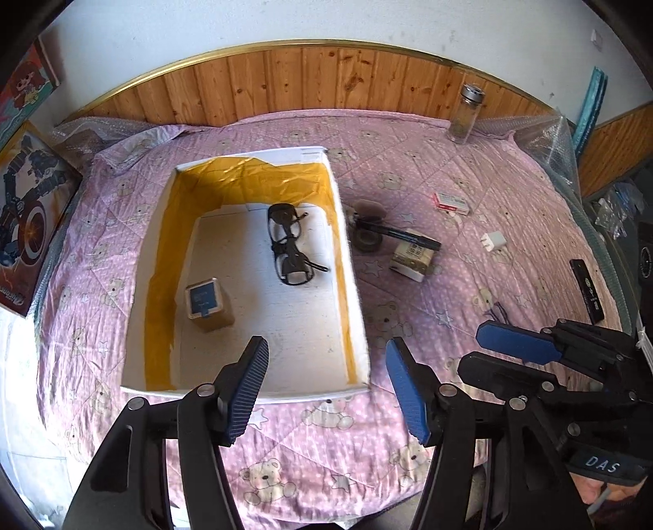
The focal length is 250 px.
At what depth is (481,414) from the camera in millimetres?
65

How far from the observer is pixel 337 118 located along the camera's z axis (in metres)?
0.59

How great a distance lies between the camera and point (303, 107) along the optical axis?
571 millimetres

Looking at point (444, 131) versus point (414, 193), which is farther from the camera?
point (444, 131)

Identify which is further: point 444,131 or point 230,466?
point 444,131

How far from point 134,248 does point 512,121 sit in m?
1.14

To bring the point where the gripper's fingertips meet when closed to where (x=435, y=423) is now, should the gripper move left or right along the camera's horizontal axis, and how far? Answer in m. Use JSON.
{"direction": "right", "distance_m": 0.035}

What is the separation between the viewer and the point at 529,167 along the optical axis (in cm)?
57.4

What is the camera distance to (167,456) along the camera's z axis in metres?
0.21

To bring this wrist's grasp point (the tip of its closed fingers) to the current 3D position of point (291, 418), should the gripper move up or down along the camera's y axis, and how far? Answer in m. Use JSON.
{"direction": "down", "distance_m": 0.133}

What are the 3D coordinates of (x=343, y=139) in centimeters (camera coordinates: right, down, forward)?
(4.1, -32.6, 53.2)

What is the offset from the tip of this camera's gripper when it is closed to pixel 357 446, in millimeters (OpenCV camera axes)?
(37, 165, 114)

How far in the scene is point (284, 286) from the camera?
34.1 centimetres

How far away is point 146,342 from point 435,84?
2.800ft

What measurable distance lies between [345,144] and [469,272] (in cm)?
38.8

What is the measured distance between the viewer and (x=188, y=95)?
1.510 ft

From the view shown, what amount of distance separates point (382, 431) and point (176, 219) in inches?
15.53

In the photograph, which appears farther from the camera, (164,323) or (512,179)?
(512,179)

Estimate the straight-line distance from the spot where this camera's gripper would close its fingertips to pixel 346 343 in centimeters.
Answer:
17.6

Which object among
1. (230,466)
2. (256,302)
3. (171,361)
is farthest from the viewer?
(256,302)

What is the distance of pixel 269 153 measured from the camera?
311mm

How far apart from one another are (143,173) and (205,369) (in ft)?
1.67

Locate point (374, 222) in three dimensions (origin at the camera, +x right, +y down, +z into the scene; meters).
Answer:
(0.078, -0.089, 0.401)

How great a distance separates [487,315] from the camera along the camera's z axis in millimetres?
329

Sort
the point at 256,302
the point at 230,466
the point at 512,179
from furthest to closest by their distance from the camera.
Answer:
the point at 512,179 → the point at 256,302 → the point at 230,466

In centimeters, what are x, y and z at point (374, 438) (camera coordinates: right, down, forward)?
(5.8, 19.2, 24.9)

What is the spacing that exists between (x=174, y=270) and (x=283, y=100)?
0.53 metres
